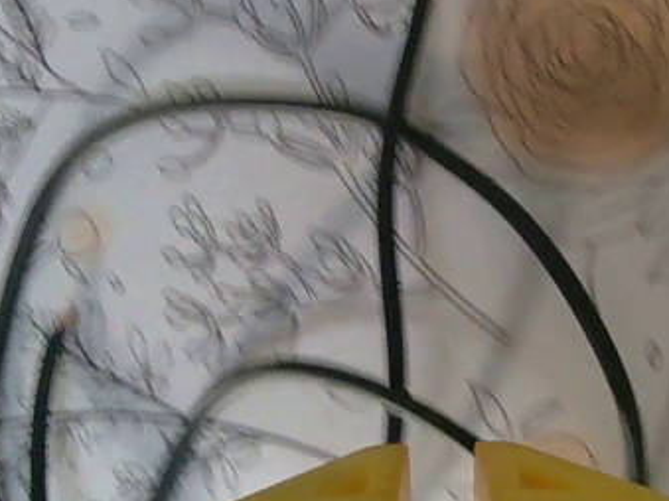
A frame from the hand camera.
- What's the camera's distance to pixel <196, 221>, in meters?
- 0.139 m
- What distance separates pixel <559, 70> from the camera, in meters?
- 0.112 m
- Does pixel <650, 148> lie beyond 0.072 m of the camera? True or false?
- true
